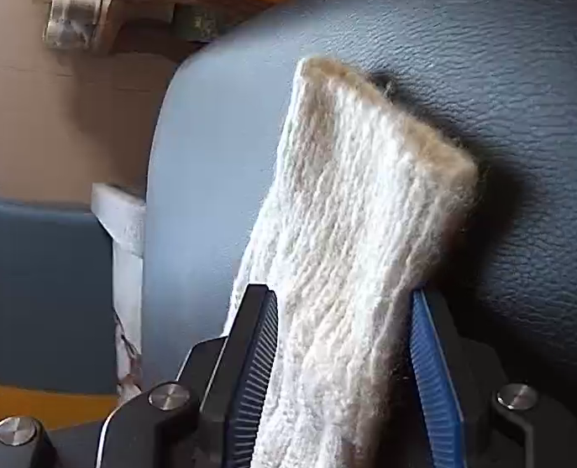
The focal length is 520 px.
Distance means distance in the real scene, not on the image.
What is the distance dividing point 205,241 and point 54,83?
1.099m

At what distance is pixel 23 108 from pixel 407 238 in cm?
130.9

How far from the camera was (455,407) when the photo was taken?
0.274 feet

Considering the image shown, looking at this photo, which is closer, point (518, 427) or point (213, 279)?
point (518, 427)

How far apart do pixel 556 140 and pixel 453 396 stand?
0.062 m

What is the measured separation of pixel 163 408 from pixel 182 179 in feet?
1.038

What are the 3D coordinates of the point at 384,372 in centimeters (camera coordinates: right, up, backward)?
(2.7, -4.2, -14.7)

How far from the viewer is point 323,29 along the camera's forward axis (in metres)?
0.200

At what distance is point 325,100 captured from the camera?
172mm

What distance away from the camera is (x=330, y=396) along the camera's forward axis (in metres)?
0.167

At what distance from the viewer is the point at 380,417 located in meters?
0.155

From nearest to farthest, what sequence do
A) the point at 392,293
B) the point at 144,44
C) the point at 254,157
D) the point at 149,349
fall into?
the point at 392,293
the point at 254,157
the point at 149,349
the point at 144,44

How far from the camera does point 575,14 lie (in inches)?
3.77

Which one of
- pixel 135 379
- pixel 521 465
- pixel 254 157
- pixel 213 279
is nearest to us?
pixel 521 465

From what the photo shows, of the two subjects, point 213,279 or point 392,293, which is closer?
point 392,293

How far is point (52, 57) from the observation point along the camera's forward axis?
1.188m

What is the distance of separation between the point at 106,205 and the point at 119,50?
0.606m

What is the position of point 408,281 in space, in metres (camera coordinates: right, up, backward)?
(0.032, -0.013, -0.136)

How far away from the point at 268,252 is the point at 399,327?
2.98 inches

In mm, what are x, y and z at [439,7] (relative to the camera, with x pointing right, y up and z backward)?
(44, 67, -138)

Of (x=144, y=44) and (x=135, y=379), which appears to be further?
(x=144, y=44)

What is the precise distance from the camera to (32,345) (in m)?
1.009

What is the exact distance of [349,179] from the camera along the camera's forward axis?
0.164m
